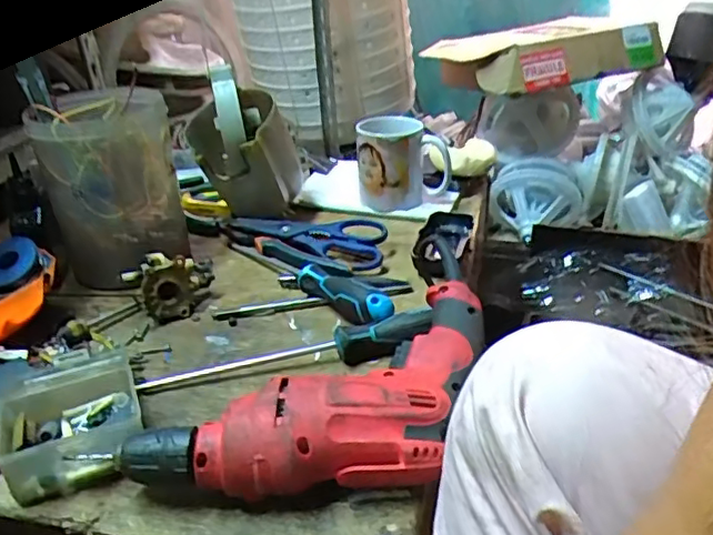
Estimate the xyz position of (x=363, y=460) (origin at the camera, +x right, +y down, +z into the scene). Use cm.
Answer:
(0.5, 12.1, 40.1)

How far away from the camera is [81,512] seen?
0.419 m

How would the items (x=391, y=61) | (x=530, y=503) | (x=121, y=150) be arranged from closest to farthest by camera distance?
1. (x=530, y=503)
2. (x=121, y=150)
3. (x=391, y=61)

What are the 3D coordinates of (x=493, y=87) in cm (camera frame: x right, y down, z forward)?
(19.3, -25.5, 90.0)

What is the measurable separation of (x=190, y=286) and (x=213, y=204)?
0.221 m

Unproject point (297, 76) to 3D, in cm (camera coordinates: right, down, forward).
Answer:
(-9.1, -29.4, 98.0)

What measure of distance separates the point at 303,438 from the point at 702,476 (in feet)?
0.752

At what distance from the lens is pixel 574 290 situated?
2.958ft

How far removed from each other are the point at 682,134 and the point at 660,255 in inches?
10.94

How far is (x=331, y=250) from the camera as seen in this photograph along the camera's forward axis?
2.284 ft

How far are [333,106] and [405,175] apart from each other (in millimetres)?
269

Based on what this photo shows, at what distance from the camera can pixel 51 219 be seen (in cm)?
67.3

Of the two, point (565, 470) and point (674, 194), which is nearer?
point (565, 470)

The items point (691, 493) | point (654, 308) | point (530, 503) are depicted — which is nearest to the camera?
point (691, 493)

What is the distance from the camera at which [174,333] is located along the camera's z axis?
1.935 ft

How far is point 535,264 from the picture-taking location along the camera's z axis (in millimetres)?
933

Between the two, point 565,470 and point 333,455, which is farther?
point 333,455

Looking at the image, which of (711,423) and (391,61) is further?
(391,61)

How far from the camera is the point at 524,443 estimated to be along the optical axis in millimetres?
299

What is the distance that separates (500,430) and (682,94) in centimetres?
89.7

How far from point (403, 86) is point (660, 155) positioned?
1.406ft

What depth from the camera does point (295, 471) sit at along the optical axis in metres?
0.398

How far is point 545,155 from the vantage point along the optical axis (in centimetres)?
102.9
